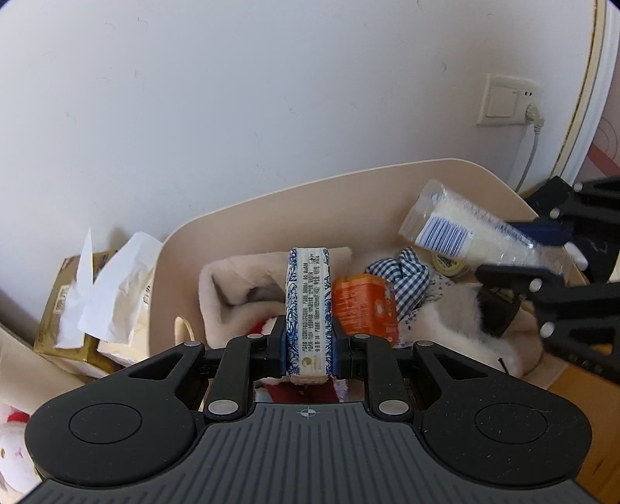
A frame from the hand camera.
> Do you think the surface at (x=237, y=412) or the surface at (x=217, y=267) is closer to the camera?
the surface at (x=237, y=412)
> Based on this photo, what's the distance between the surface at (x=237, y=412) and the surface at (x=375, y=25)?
around 31.7 cm
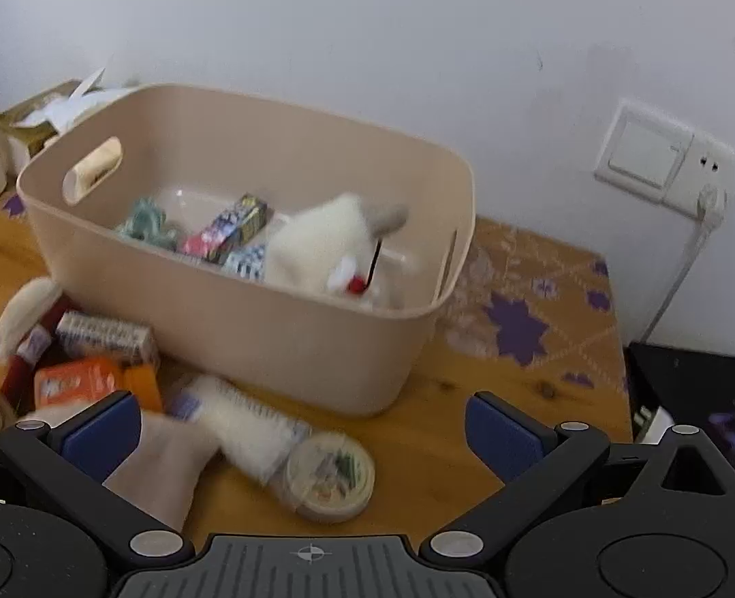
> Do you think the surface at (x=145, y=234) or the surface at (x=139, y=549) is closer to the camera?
the surface at (x=139, y=549)
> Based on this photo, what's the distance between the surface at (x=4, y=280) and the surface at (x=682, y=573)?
around 45.9 cm
